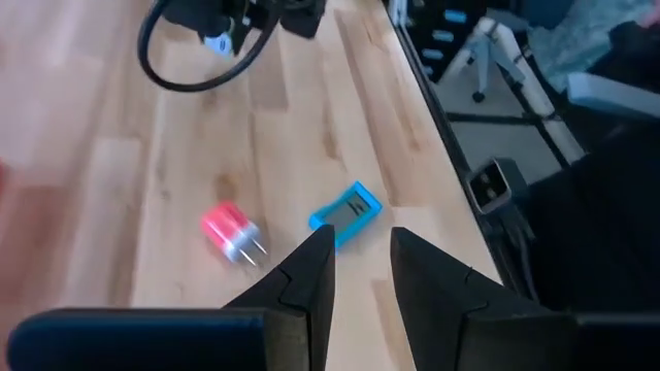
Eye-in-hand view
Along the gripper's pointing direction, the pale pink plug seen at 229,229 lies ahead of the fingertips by 13 cm.
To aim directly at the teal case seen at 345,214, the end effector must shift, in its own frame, down.
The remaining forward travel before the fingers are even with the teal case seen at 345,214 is 18 cm.
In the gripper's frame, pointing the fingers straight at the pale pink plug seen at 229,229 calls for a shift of 9 cm left and 6 cm down.
